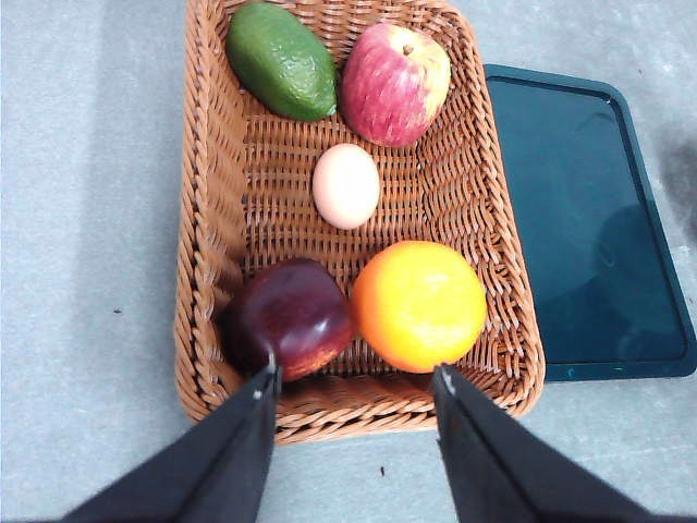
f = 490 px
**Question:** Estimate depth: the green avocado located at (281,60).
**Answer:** About 30.8 centimeters.

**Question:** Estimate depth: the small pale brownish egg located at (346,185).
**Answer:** About 30.4 centimeters.

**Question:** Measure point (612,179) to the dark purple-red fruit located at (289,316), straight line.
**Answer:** About 33.3 centimeters.

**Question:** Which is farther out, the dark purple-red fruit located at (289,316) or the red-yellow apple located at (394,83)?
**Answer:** The red-yellow apple.

